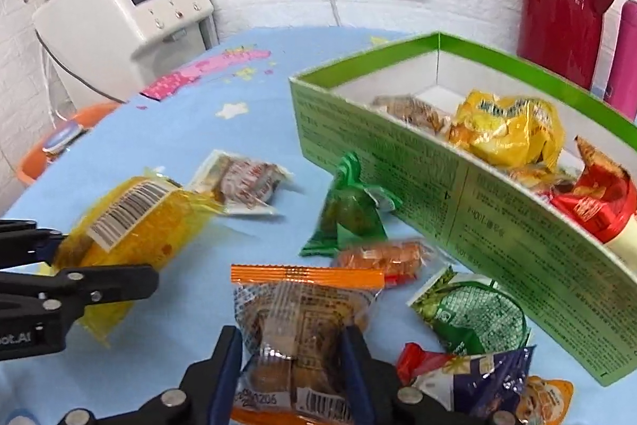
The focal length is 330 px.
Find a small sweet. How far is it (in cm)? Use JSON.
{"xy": [243, 183], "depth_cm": 20.8}
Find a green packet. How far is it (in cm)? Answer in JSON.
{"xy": [349, 219], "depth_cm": 17.5}
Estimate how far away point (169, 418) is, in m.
0.067
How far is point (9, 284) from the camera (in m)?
0.094
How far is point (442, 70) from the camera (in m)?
0.296
